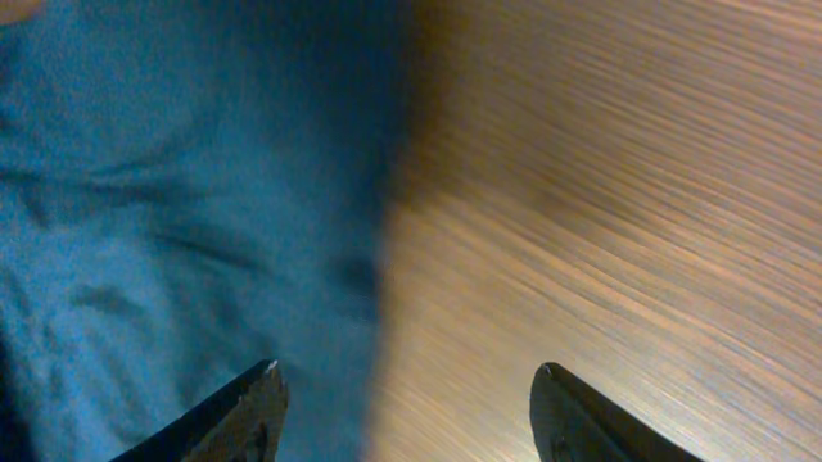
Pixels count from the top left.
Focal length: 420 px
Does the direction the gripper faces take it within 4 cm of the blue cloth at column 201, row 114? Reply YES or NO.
NO

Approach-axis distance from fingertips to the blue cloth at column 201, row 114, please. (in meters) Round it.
~0.10 m

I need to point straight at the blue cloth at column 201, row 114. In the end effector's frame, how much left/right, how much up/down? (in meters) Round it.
0.08 m to the left, then 0.04 m up

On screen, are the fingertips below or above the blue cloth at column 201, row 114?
below

